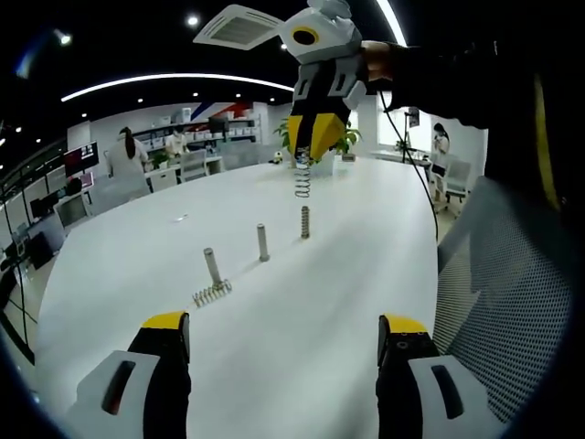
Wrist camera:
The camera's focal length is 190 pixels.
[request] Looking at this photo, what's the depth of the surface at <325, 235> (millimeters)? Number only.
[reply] 363
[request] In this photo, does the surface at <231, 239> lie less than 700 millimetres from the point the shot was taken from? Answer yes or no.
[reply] yes
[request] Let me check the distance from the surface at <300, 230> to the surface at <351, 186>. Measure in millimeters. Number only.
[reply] 422
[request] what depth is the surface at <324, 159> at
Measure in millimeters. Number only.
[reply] 878
